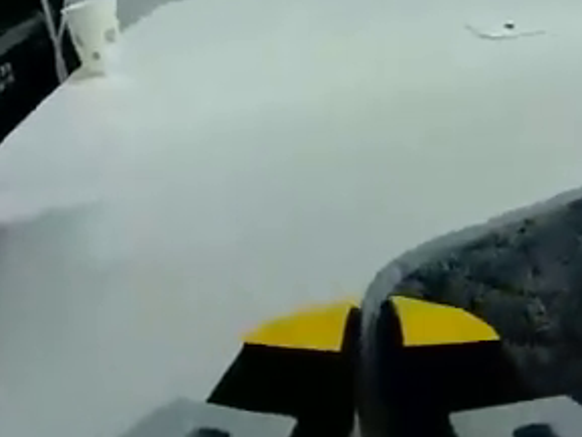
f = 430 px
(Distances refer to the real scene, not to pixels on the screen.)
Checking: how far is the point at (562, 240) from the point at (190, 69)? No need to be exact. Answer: ~0.34 metres
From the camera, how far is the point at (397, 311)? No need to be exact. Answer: The camera is 0.10 metres from the point at (397, 311).
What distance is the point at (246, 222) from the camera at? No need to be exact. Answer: Depth: 0.18 metres.
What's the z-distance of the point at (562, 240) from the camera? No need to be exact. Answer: It's about 0.13 metres away.
